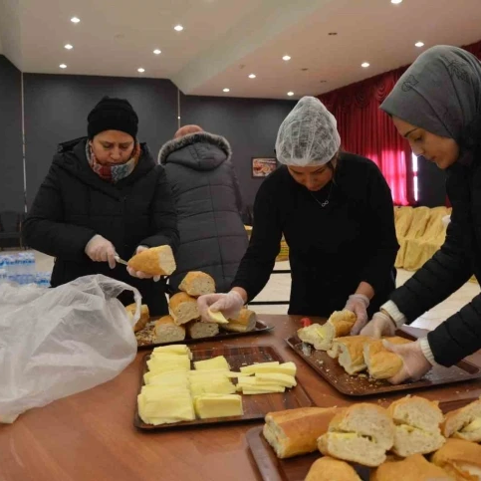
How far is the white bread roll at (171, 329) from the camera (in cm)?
195.2
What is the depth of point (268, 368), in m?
1.50
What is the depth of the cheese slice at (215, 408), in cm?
128.4
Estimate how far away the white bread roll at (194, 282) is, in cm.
209.8
